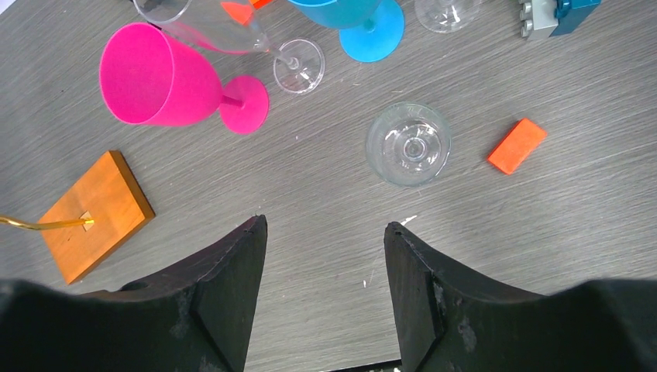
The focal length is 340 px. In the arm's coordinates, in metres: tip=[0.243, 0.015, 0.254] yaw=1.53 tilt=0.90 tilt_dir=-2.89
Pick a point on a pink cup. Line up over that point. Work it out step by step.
Pink cup: at (160, 83)
Going straight down, the gripper lands at: (402, 195)
Error right in the image ≈ -0.217 m
Error up in the image ≈ 0.113 m
Image right, in the arm's axes = (cos(yaw), sin(yaw)) = (cos(1.53), sin(1.53)) = (0.041, 0.999)
Image up, in the arm's axes = (-sin(yaw), cos(yaw)) = (-0.999, 0.041)
Move = error right × image right + error up × image up = -0.217 × (0.041, 0.999) + 0.113 × (-0.999, 0.041) = (-0.122, -0.212) m
Goal = tip + move = (0.243, 0.015) + (-0.122, -0.212) = (0.121, -0.197) m
Length of the move = √((-0.122)² + (-0.212)²) = 0.245 m
Lined up already (within 0.02 m)? 0.245 ≥ 0.02, so no
